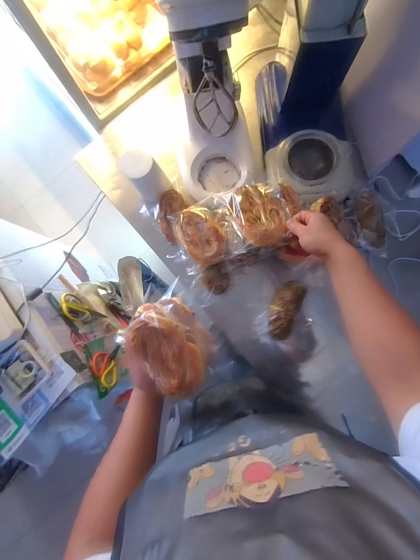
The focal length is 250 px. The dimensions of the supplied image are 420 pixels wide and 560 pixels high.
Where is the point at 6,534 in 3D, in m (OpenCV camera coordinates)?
(-1.093, 1.368, 1.319)

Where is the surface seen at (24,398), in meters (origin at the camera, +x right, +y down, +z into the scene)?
(-0.423, 0.269, 0.559)

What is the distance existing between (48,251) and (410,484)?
1.013 meters

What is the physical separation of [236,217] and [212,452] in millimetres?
436

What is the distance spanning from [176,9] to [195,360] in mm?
526

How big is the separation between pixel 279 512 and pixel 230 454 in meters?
0.103

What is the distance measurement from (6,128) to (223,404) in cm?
215.3

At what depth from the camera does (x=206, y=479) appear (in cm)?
28.1

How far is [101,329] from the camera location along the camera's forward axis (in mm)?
833

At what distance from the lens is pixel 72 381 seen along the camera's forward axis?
0.580 m

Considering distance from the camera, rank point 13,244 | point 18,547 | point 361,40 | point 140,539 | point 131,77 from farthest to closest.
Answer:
point 18,547
point 131,77
point 13,244
point 361,40
point 140,539

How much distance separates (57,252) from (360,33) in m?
1.021

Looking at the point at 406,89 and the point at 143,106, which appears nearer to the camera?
the point at 406,89

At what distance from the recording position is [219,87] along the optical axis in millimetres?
457

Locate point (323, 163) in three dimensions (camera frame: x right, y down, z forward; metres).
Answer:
(0.297, -0.307, 0.643)

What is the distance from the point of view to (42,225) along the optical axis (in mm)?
1653

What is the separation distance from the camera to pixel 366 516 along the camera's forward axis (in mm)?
203

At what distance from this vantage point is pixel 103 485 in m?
0.371

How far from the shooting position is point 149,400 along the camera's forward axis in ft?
1.510

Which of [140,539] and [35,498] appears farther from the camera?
[35,498]

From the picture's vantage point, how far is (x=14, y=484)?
1.295 meters

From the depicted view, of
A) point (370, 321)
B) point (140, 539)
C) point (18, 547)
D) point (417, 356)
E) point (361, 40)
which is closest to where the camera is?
point (140, 539)
